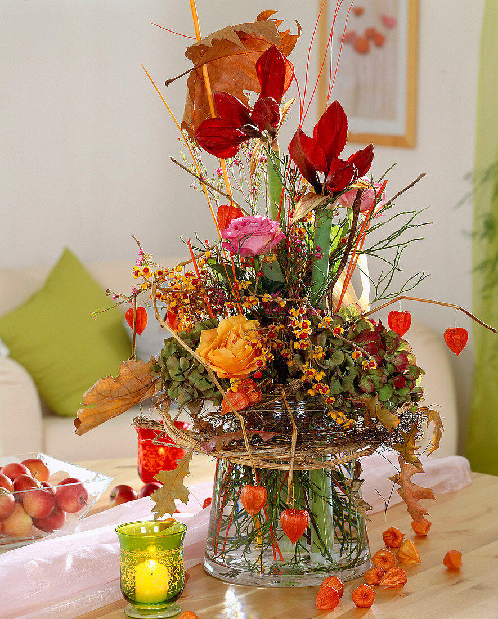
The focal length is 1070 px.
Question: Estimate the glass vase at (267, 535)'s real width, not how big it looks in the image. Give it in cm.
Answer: Looks like 19.1 cm.

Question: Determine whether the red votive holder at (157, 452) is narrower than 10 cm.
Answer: yes

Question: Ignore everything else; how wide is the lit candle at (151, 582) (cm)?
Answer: About 3.4 cm, judging by the image.

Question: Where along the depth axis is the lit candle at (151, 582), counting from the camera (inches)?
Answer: It's 44.0 in away.

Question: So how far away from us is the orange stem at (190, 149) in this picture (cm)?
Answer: Its depth is about 119.6 cm.

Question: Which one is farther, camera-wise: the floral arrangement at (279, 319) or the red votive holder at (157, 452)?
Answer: The more distant is the red votive holder.

